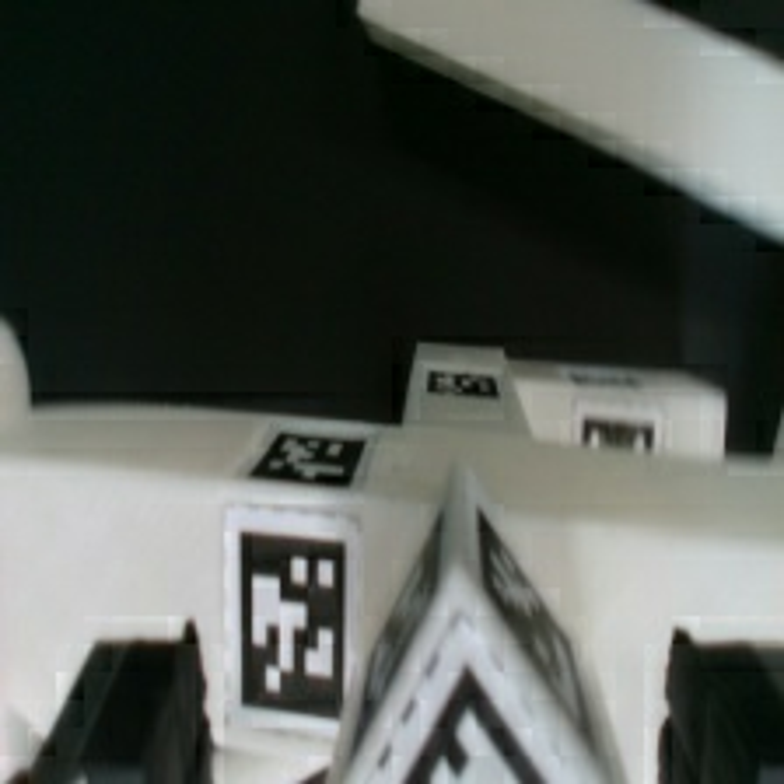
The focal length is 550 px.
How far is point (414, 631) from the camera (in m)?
0.071
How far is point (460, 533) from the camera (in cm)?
7.5
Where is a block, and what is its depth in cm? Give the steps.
Position in the image: (292, 596)
Opposite edges: (225, 623), (355, 623)
Span in the image = 355 − 225 = 130 px
Physical span ≈ 2.4 cm
Distance = focal length × physical span / span in the image = 550 × 2.4 / 130 = 10.2 cm
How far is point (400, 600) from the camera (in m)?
0.091
